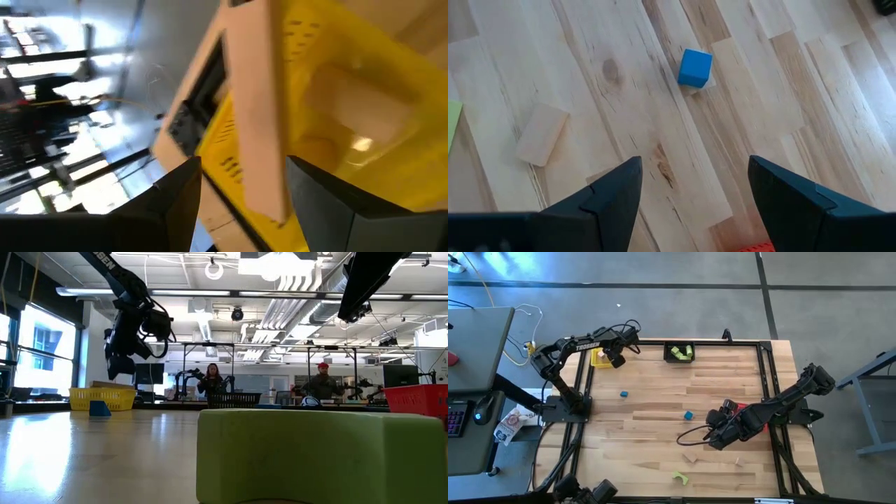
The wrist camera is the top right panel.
Operator: Robot hand: nearer to the blue cube at [694, 68] or to the tan block at [541, 134]?
Robot: blue cube
